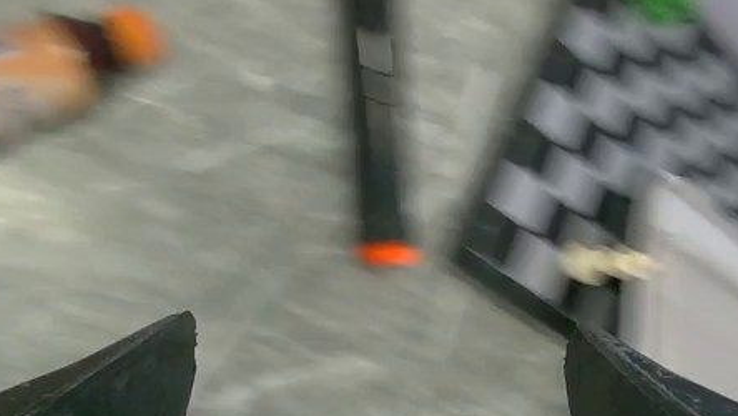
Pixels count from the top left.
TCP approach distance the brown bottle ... 150 millimetres.
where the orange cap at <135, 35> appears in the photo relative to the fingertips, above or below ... Above.
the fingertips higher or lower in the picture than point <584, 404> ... Higher.
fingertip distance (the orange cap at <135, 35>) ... 248 millimetres.
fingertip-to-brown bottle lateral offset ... 163 millimetres left.
